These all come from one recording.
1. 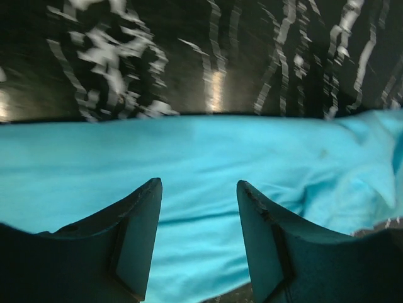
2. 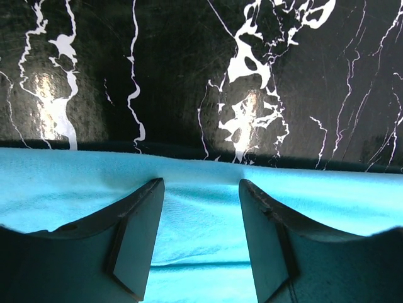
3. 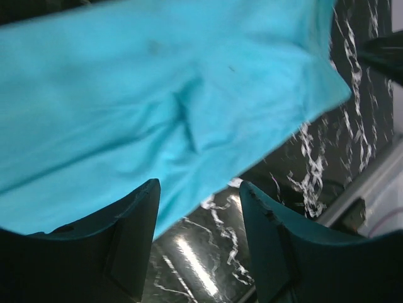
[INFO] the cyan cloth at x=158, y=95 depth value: 22.1 centimeters.
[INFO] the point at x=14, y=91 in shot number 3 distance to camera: 16.9 centimeters.
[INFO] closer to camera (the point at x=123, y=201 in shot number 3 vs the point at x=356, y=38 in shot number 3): The point at x=123, y=201 in shot number 3.
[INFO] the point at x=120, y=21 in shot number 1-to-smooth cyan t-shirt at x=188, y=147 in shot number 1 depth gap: 5.4 centimeters.
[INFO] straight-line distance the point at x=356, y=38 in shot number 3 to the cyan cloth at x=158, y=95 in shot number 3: 33.6 centimeters.
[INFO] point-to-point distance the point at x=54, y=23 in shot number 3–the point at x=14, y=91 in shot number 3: 5.6 centimeters.
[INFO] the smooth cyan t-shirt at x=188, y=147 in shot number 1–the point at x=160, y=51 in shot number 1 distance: 7.6 centimeters.
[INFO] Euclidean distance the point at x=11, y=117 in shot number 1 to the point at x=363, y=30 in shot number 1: 30.5 centimeters.
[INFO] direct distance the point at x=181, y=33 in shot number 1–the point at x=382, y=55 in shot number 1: 23.5 centimeters.
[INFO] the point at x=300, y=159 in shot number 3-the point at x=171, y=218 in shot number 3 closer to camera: The point at x=171, y=218 in shot number 3.
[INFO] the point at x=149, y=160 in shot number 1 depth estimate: 19.2 centimeters.
